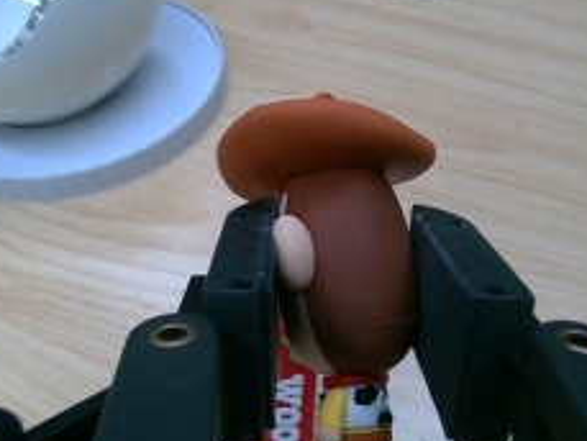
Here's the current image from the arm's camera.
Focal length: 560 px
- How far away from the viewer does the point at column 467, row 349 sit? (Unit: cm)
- About 7.4 cm from the camera.
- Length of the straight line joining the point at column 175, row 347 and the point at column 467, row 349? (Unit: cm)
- Around 3.8 cm.
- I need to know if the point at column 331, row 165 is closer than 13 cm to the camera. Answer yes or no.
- yes
